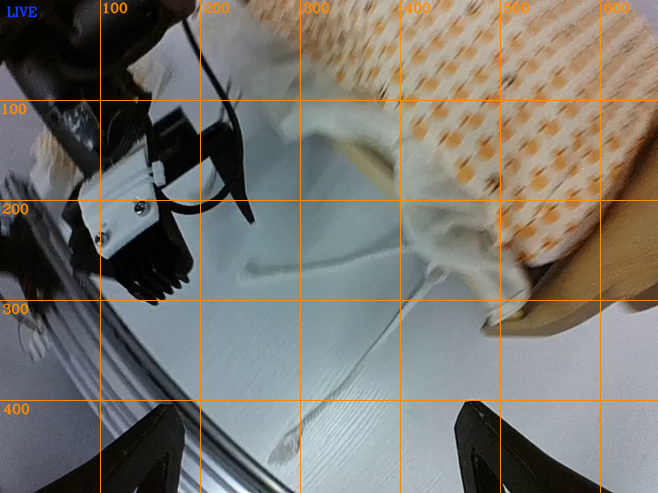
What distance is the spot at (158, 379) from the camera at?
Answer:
37.1cm
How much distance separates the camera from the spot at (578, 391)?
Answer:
28.8cm
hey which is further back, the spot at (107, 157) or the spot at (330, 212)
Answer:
the spot at (330, 212)
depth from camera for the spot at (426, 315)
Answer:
34.1cm
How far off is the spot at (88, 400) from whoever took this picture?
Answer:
36.4cm
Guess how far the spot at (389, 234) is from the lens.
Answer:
36.8cm
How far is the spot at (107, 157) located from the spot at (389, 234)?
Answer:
27.8cm
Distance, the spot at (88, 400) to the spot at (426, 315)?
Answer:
43.1cm
